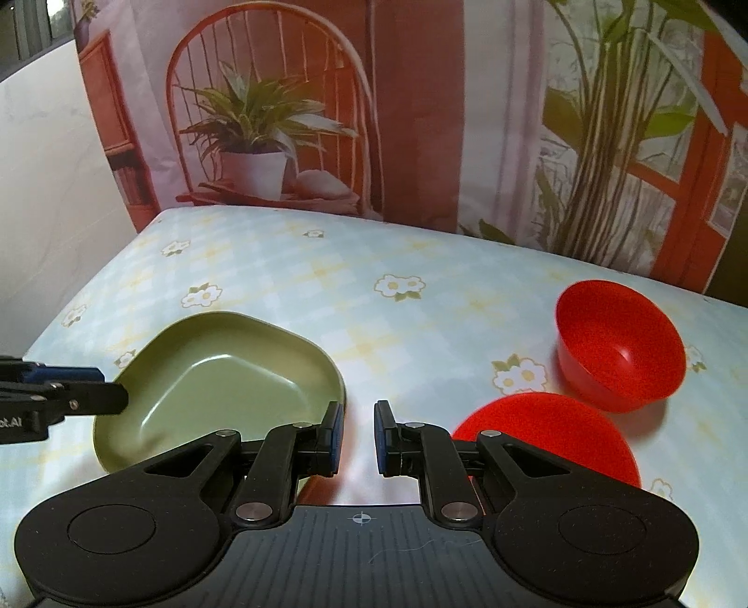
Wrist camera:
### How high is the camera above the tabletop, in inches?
It's 8.2 inches up.

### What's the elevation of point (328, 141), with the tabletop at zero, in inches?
Its height is 3.0 inches.

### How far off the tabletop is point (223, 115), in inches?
It's 5.2 inches up.

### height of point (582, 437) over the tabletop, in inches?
Its height is 1.6 inches.

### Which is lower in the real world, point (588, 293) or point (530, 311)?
It's point (530, 311).

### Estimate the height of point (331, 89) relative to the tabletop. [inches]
It's 6.1 inches up.

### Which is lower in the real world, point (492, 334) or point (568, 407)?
Point (492, 334) is lower.

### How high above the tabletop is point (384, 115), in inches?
It's 4.6 inches up.

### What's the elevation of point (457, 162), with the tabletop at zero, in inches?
Its height is 2.5 inches.

